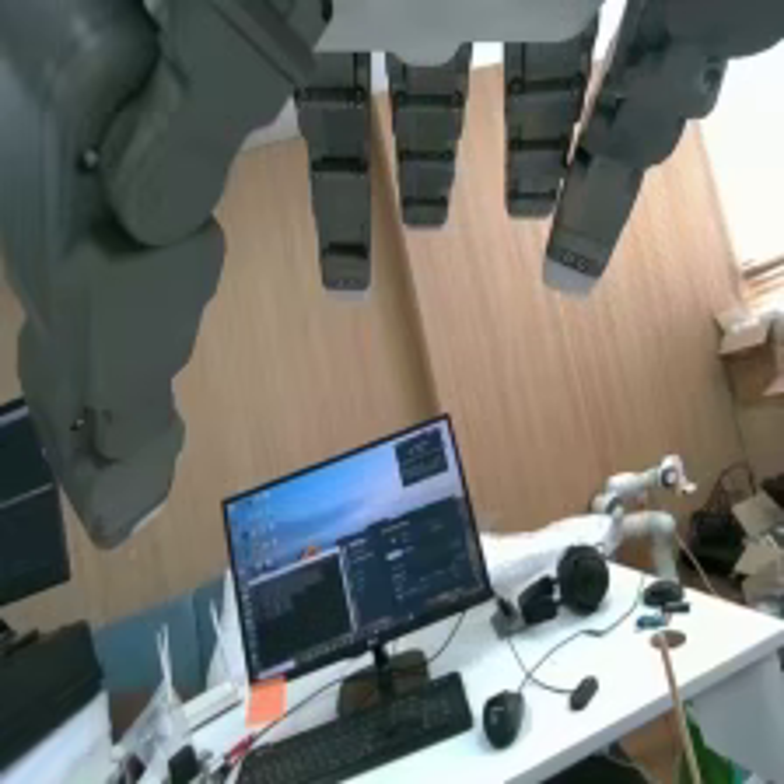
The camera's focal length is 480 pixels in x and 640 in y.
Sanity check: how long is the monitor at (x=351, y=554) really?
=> 53.3 cm.
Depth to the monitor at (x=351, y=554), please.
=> 105.6 cm.
